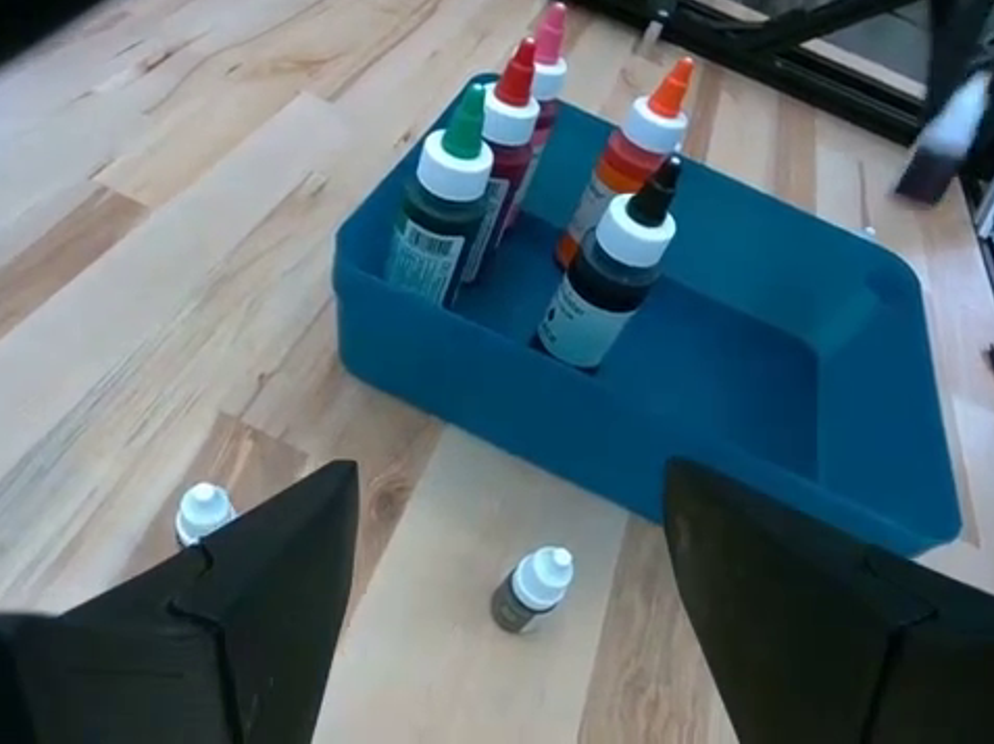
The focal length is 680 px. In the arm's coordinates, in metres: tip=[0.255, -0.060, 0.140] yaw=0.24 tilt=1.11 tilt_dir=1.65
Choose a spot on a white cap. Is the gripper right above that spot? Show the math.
White cap: at (207, 501)
Going straight down, the gripper lands at: (346, 735)
Offset right in the image ~ -0.057 m
Offset up in the image ~ 0.053 m
Image right, in the arm's axes = (cos(yaw), sin(yaw)) = (cos(0.24), sin(0.24)) = (0.971, 0.238)
Image up, in the arm's axes = (-sin(yaw), cos(yaw)) = (-0.238, 0.971)
Move = offset right * image right + offset up * image up = -0.057 * (0.971, 0.238) + 0.053 * (-0.238, 0.971) = (-0.068, 0.038) m
Target = tip + move = (0.255, -0.060) + (-0.068, 0.038) = (0.187, -0.022) m
Length of the move = sqrt((-0.068)**2 + 0.038**2) = 0.078 m
Lined up (within 0.02 m)? 0.078 >= 0.02, so no
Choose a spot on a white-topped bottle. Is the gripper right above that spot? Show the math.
White-topped bottle: at (530, 590)
Going straight down, the gripper lands at: (346, 735)
Offset right in the image ~ 0.052 m
Offset up in the image ~ 0.042 m
Image right, in the arm's axes = (cos(yaw), sin(yaw)) = (cos(0.24), sin(0.24)) = (0.971, 0.238)
Image up, in the arm's axes = (-sin(yaw), cos(yaw)) = (-0.238, 0.971)
Move = offset right * image right + offset up * image up = 0.052 * (0.971, 0.238) + 0.042 * (-0.238, 0.971) = (0.040, 0.053) m
Target = tip + move = (0.255, -0.060) + (0.040, 0.053) = (0.295, -0.007) m
Length of the move = sqrt(0.040**2 + 0.053**2) = 0.066 m
Lined up (within 0.02 m)? 0.066 >= 0.02, so no
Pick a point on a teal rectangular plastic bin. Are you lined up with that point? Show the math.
Teal rectangular plastic bin: at (763, 380)
Going straight down, the gripper lands at: (346, 735)
Offset right in the image ~ 0.211 m
Offset up in the image ~ 0.191 m
Image right, in the arm's axes = (cos(yaw), sin(yaw)) = (cos(0.24), sin(0.24)) = (0.971, 0.238)
Image up, in the arm's axes = (-sin(yaw), cos(yaw)) = (-0.238, 0.971)
Move = offset right * image right + offset up * image up = 0.211 * (0.971, 0.238) + 0.191 * (-0.238, 0.971) = (0.159, 0.236) m
Target = tip + move = (0.255, -0.060) + (0.159, 0.236) = (0.414, 0.176) m
Length of the move = sqrt(0.159**2 + 0.236**2) = 0.285 m
Lined up (within 0.02 m)? 0.285 >= 0.02, so no
